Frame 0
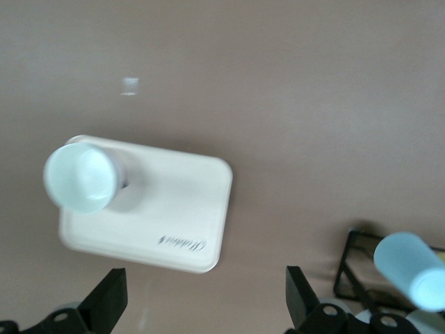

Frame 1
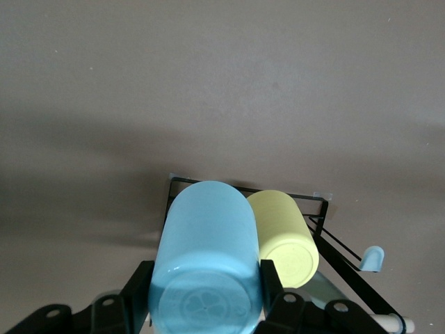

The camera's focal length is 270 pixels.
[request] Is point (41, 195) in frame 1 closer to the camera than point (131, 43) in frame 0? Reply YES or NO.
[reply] YES
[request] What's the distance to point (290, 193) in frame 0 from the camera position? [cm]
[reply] 48.2
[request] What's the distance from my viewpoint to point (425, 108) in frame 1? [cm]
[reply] 40.3
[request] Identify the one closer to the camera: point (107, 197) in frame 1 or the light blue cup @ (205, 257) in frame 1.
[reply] light blue cup @ (205, 257) in frame 1
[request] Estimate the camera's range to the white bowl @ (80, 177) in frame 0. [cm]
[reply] 48.4
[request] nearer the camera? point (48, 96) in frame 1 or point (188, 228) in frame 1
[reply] point (188, 228) in frame 1
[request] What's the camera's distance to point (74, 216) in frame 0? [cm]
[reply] 51.8
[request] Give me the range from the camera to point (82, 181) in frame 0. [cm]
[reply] 48.6
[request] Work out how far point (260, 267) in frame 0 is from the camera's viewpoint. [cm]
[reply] 51.0
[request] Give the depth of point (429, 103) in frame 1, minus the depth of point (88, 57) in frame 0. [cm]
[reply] -6.3
